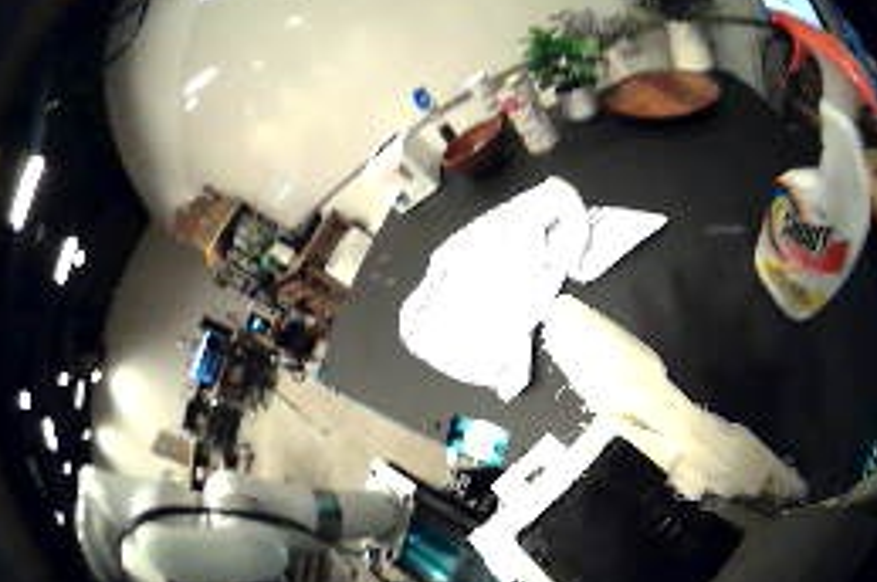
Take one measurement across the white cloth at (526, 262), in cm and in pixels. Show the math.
Physical size ≈ 31.8 cm
Edges: (437, 368), (582, 198)
Apparent size = √((582 - 437)² + (368 - 198)²) = 223 px
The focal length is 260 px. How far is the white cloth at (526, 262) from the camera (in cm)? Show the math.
Depth = focal length × physical size / apparent size = 260 × 31.8 / 223 = 37.1 cm
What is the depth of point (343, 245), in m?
1.333
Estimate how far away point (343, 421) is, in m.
1.737
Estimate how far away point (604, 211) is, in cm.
31.6
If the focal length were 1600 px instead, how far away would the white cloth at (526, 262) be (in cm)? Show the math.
Depth = focal length × physical size / apparent size = 1600 × 31.8 / 223 = 228.2 cm
